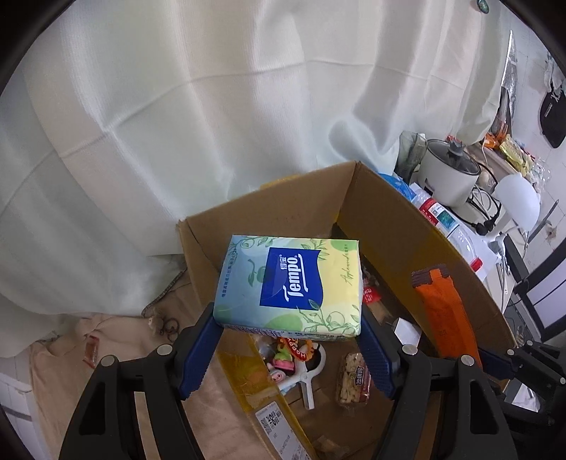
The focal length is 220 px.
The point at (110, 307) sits 279mm from the camera.
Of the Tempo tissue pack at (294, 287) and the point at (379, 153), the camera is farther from the point at (379, 153).
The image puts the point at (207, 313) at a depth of 98mm.
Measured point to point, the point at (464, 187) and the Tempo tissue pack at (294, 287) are 498mm apart.
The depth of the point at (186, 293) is 319mm.
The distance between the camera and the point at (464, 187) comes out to 358mm.
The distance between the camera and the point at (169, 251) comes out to 284mm.
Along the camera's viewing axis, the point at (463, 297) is 185mm out.
